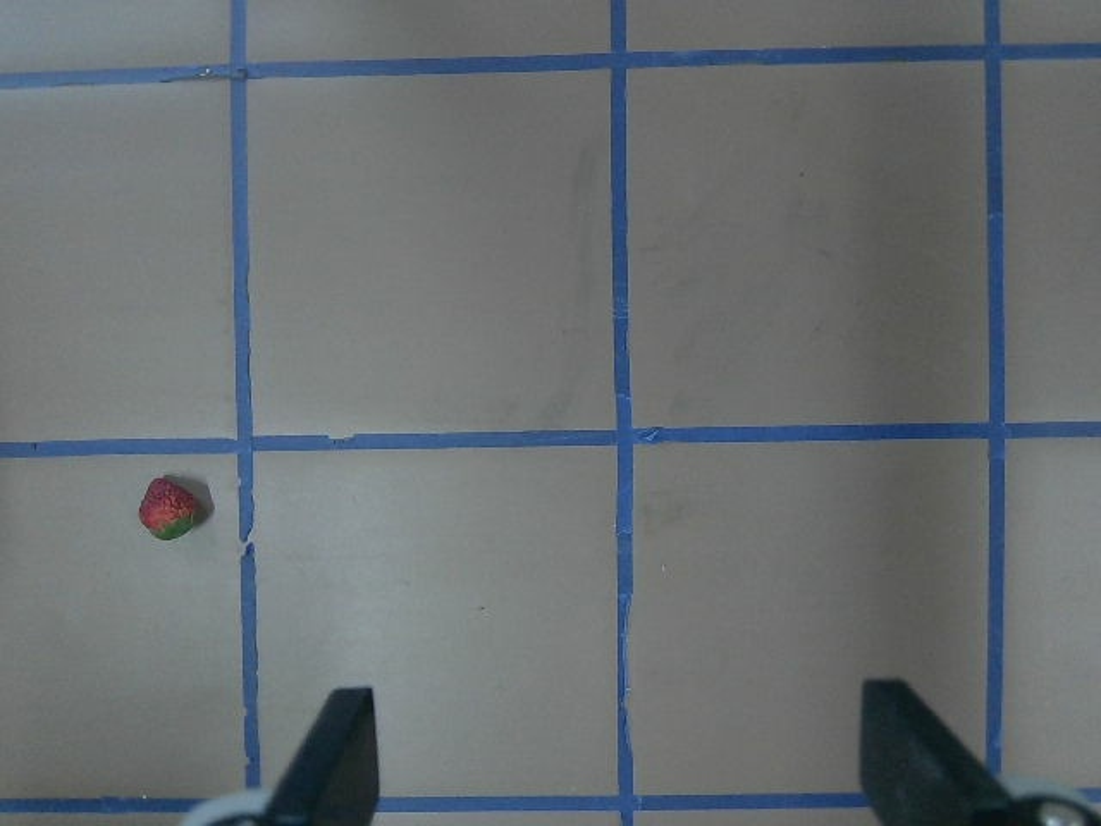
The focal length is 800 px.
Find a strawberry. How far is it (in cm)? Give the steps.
Position in the image: (169, 508)
Edge pixels: (155, 536), (179, 487)
Size in pixels = √((179 − 155)² + (536 − 487)²) = 55 px
Real size ≈ 3.3 cm
Distance from the camera = focal length × real size / size in pixels = 800 × 3.3 / 55 = 48.0 cm
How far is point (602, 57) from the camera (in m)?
0.502
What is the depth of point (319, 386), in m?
0.511
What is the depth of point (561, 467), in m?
0.510
